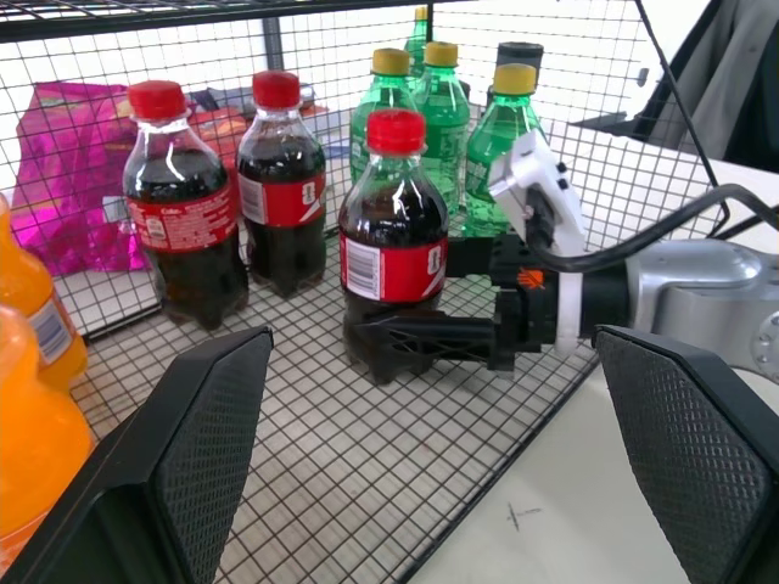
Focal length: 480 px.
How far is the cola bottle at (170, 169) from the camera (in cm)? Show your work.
Actual size ≈ 15.3 cm
Edge pixels: (141, 83), (222, 320)
Size in pixels = √((222 − 141)² + (320 − 83)²) = 250 px
Distance from the camera = focal length × actual size ÷ size in pixels = 480 × 15.3 ÷ 250 = 29.4 cm
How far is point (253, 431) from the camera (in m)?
0.090
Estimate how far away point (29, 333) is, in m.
0.167
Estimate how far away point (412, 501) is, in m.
0.235
